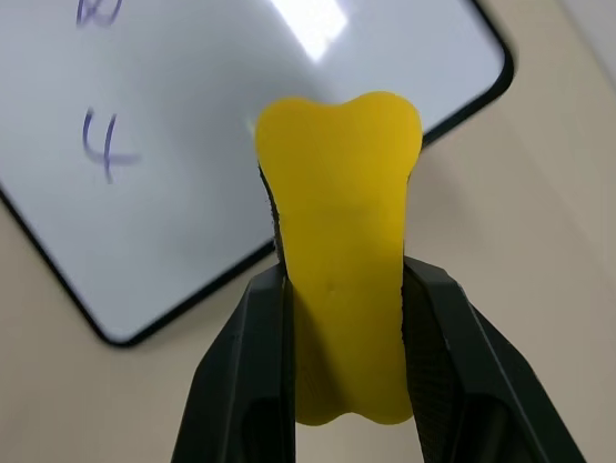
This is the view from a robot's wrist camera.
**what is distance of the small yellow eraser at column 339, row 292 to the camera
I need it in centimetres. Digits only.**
8.7

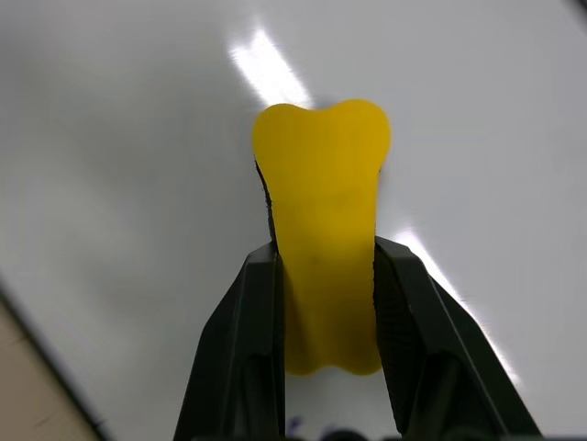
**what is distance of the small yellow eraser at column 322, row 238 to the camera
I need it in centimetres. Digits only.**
8.7

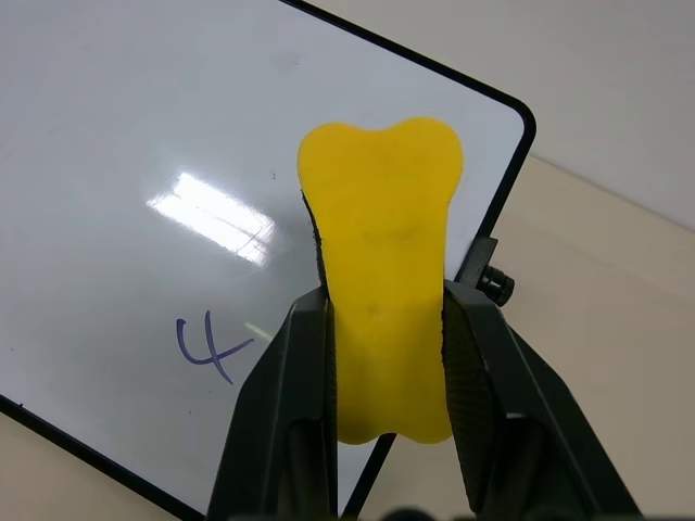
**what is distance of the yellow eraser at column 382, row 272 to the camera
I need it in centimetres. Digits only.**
9.1

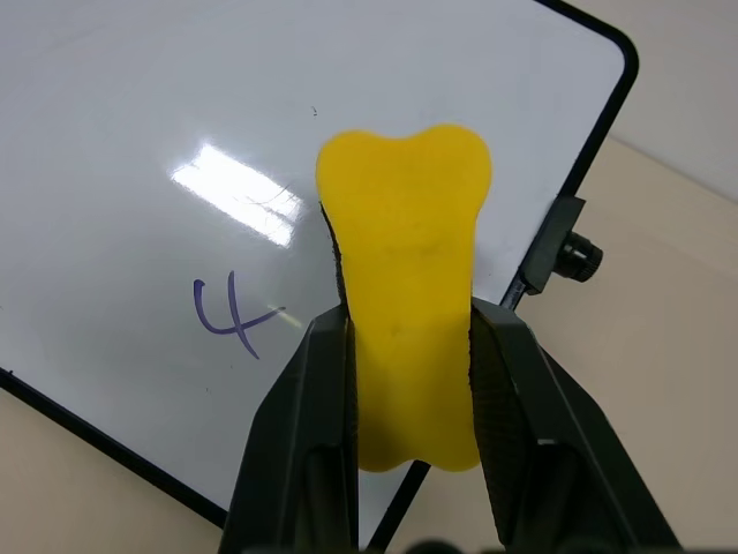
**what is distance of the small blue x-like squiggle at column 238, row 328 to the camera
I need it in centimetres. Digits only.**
13.7

